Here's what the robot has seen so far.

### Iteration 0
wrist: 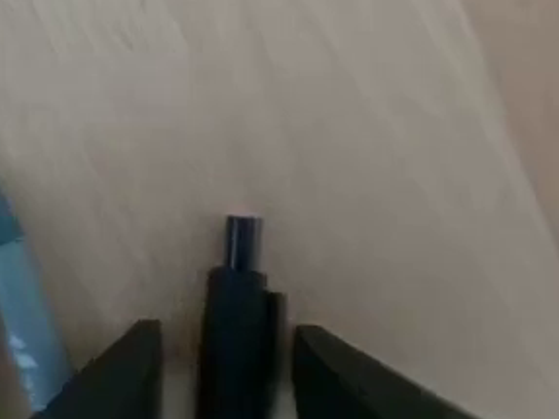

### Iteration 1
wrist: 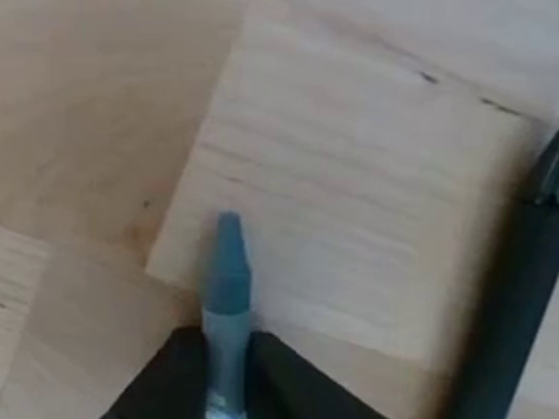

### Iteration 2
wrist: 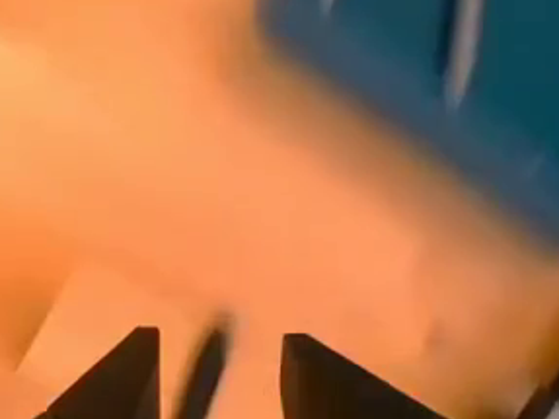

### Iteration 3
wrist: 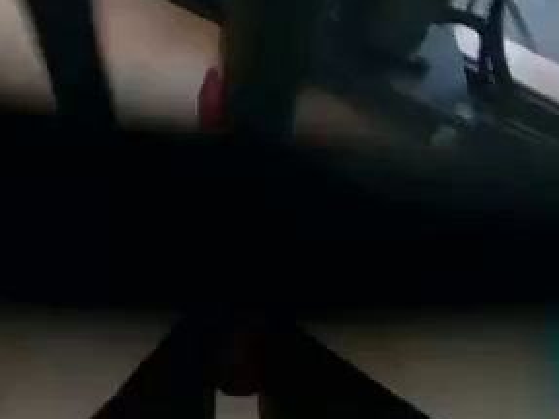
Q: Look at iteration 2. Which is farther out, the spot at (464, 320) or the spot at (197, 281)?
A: It would be the spot at (464, 320).

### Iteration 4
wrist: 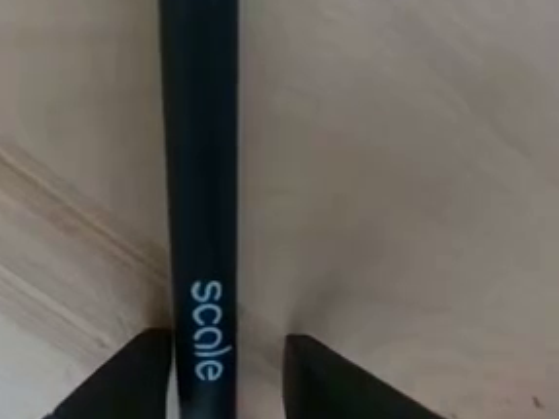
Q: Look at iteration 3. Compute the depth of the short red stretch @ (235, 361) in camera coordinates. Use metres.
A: It's roughly 0.102 meters from the lens.
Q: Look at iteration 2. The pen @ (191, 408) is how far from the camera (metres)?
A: Estimated at 0.223 meters.

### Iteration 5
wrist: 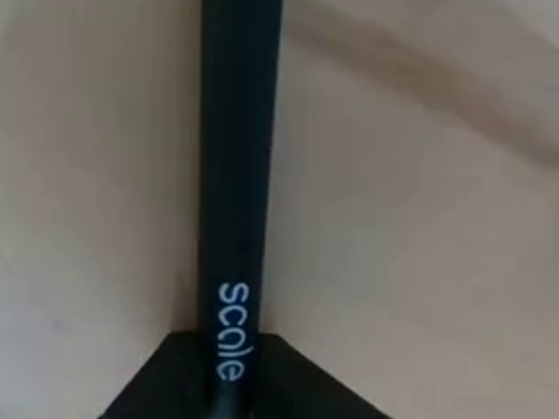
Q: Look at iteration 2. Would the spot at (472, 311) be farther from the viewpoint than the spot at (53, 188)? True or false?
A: true
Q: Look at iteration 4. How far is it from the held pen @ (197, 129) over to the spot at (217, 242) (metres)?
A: It's about 0.016 meters.
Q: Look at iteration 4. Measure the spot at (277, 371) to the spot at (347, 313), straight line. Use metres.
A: About 0.016 meters.
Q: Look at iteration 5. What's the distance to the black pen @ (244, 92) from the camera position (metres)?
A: Estimated at 0.084 meters.
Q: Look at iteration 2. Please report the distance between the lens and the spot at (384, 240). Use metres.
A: It's about 0.242 meters away.
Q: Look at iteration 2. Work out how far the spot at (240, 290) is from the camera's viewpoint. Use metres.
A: It's about 0.226 meters away.
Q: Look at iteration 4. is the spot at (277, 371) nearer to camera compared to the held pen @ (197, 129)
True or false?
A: false
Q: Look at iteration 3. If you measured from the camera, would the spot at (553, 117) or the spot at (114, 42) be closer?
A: The spot at (114, 42) is nearer.
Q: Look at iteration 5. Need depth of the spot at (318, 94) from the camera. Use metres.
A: 0.090 meters or so.
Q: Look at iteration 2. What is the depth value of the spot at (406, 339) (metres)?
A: 0.248 meters, roughly.
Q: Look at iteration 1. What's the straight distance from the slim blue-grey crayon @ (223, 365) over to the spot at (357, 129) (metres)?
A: Just about 0.040 meters.
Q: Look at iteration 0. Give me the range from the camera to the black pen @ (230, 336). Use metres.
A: Maybe 0.102 meters.
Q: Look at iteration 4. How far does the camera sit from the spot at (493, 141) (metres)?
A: Its depth is about 0.097 meters.
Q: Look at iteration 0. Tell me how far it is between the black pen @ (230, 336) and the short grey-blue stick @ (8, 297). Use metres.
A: roughly 0.037 meters
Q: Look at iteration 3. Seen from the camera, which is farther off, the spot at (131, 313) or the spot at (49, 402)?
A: It would be the spot at (131, 313).
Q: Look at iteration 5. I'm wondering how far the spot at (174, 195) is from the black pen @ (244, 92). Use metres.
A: 0.018 meters or so.
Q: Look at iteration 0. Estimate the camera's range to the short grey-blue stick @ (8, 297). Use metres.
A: 0.097 meters, roughly.
